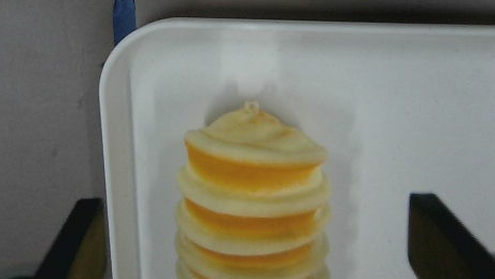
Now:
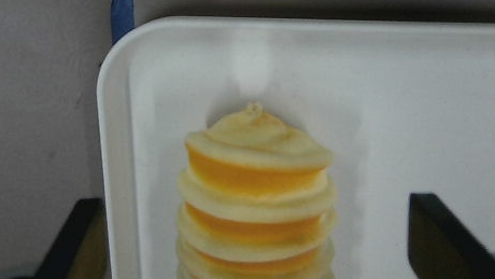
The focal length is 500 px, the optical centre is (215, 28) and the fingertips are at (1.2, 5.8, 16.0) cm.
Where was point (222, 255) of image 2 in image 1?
[220, 249]
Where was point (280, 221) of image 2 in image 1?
[276, 215]
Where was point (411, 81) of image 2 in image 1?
[403, 81]
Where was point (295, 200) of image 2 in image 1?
[290, 196]
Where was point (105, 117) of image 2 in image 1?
[107, 117]
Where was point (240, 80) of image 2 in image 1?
[238, 80]
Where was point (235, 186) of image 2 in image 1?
[233, 182]
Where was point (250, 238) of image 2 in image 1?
[247, 232]
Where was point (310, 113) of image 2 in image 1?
[305, 112]
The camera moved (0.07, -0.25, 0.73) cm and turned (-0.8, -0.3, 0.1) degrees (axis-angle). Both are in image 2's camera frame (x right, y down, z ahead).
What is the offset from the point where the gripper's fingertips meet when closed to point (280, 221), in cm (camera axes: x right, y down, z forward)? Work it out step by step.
Match in image 1: (276, 215)
Lens distortion: small
Corrected for the turn = (276, 215) rotated by (0.8, 0.3, -0.1) degrees = (279, 207)
Shift in y = 207 - 221 = -14 px
Pixels from centre = 207 - 28 = 179 px
Depth = (focal length · move down - pixels from centre · move ahead) / shift = (500 · (-0.25) - 179 · 0.73) / (-14) = (-125 - 130.67) / (-14) = -255.67 / (-14) = 18.3 cm
Right of the camera = (x - centre x) · depth / focal length = (280 - 215) · 18.3 / 500 = 2.4 cm
Down from the camera = (y - centre y) · depth / focal length = (221 - 28) · 18.3 / 500 = 7.1 cm
From the fingertips = (right, down, depth) - fingertips = (2.4, 7.1, 18.3) - (1.2, 5.8, 16.0) = (1.2, 1.3, 2.3) cm
Between the fingers? no
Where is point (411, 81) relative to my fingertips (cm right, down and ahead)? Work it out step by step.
Match in image 1: (403, 81)
Lens distortion: small
Corrected for the turn = (403, 81) rotated by (0.8, 0.3, -0.1) degrees = (406, 74)
Shift in y = 74 - 81 = -7 px, too small to triangulate
Depth ≈ 20.6 cm
Right of the camera = (x - centre x) · depth / focal length = (411 - 215) · 20.6 / 500 = 8.1 cm
Down from the camera = (y - centre y) · depth / focal length = (81 - 28) · 20.6 / 500 = 2.2 cm
From the fingertips = (right, down, depth) - fingertips = (8.1, 2.2, 20.6) - (1.2, 5.8, 16.0) = (6.9, -3.6, 4.6) cm
Between the fingers? no
